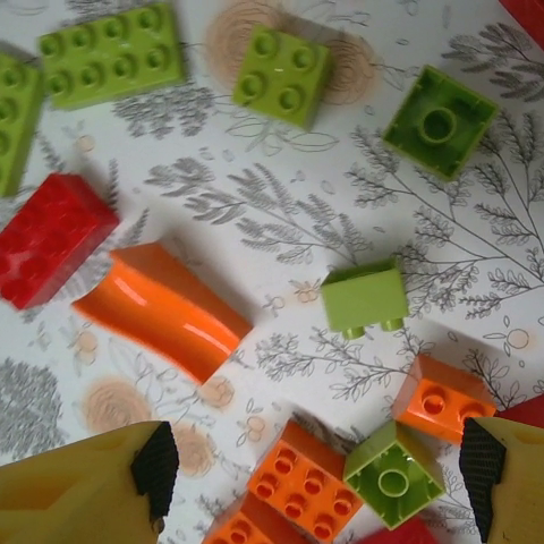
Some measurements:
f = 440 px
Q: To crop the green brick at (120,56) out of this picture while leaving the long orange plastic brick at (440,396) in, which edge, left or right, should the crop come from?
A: left
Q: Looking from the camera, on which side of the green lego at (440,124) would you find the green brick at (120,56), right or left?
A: left
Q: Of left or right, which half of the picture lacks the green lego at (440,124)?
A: left
